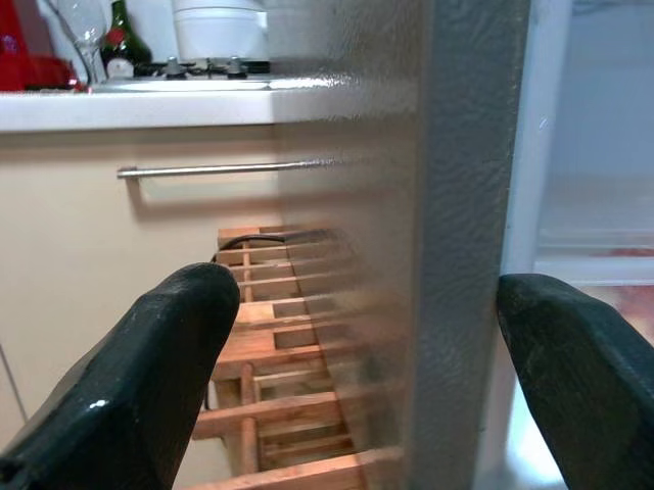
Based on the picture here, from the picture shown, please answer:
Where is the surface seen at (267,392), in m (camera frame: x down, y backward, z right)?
(0.092, -0.263, -0.040)

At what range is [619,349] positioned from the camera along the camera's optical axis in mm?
64

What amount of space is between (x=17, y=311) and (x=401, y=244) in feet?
1.990

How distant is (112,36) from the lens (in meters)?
0.843

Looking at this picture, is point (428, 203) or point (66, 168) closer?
point (428, 203)

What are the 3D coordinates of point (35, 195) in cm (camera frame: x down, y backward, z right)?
(-6.2, -49.0, -35.1)

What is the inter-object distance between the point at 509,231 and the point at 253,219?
1.565 ft

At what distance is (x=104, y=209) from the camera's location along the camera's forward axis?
0.510 metres

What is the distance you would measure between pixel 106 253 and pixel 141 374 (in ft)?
1.756

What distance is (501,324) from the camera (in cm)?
9.9

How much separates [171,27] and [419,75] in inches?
38.97

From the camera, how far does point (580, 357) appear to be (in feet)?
0.226

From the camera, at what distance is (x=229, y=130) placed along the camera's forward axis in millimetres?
508

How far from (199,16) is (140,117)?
0.447 metres

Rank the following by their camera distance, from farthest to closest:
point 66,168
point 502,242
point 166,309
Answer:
1. point 66,168
2. point 502,242
3. point 166,309

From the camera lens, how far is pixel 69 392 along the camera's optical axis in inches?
2.27

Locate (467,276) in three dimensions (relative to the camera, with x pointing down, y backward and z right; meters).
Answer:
(0.007, -0.099, 0.033)

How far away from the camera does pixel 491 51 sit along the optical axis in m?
0.083

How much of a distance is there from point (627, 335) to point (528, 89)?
5.5 centimetres

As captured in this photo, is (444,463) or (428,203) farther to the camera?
(444,463)

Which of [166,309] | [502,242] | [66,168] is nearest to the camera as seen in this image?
[166,309]

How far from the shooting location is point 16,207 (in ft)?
1.608
